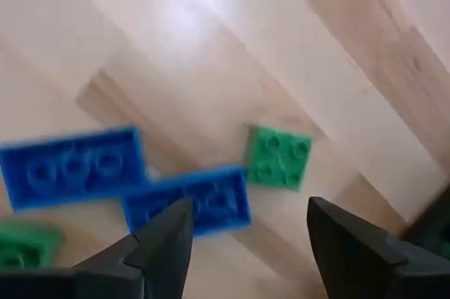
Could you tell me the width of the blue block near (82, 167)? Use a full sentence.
Edge to edge, the blue block near (82, 167) spans 0.03 m.
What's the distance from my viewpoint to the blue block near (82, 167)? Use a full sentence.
From the lens, the blue block near (82, 167) is about 0.14 m away.
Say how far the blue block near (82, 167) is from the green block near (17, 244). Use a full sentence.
Going straight from the blue block near (82, 167) to the green block near (17, 244) covers 0.05 m.
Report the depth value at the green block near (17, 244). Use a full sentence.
In this image, the depth of the green block near (17, 244) is roughly 0.15 m.
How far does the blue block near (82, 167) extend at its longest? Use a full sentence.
The true length of the blue block near (82, 167), not its pixel size, is 0.07 m.
